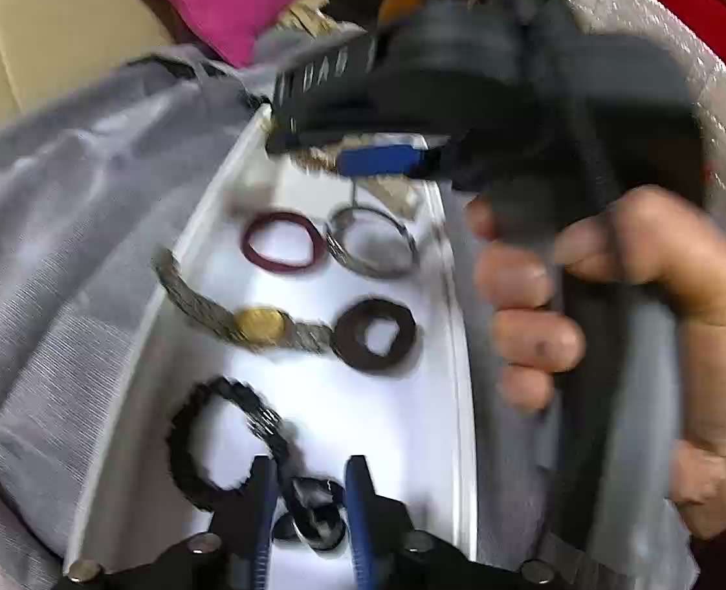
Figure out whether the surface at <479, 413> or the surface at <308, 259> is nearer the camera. The surface at <479, 413>
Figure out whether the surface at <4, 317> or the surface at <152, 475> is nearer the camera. The surface at <152, 475>
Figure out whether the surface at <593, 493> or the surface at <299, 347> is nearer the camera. The surface at <593, 493>
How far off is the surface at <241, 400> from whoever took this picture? 6 inches
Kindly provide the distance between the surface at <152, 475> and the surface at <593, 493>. 6 inches
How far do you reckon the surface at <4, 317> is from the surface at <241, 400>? 6 inches
